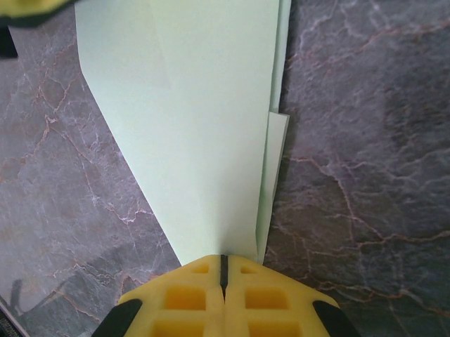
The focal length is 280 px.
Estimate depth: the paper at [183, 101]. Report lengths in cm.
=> 8.7
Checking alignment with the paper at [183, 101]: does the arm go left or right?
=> left
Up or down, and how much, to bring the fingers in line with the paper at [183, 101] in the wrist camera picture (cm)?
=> up 5.3
